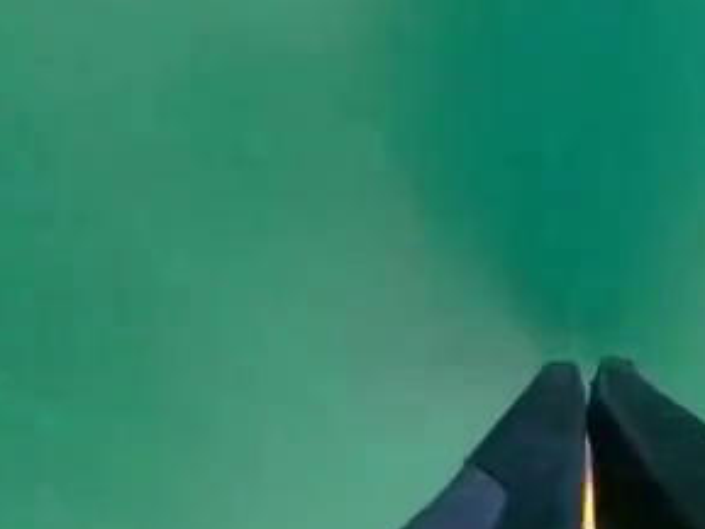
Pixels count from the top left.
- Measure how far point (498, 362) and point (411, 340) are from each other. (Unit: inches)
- 0.5 in
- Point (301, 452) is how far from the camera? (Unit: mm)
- 129 mm
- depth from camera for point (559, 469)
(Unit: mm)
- 69 mm
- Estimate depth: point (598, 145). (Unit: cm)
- 10.0 cm
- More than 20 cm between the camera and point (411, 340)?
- no
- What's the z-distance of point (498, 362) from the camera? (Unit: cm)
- 11.6 cm
